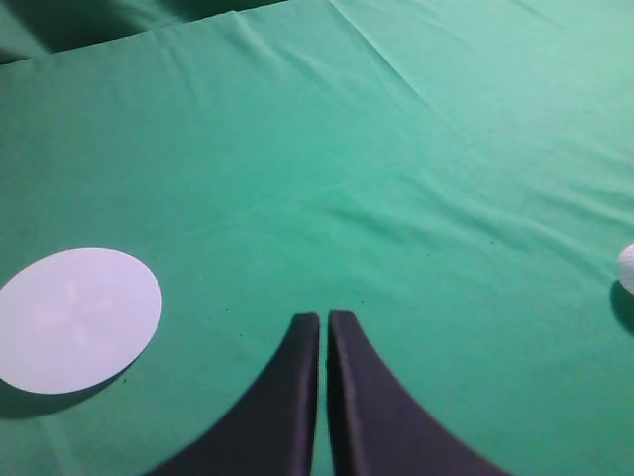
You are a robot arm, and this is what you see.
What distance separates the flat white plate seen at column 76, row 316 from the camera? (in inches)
13.9 in

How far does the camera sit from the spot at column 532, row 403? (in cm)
30.7 cm

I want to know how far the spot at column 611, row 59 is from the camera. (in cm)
56.0 cm

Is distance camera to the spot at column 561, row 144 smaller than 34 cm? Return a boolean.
False

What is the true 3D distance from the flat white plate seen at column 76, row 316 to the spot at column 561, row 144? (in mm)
444 mm

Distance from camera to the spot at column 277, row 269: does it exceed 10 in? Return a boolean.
True

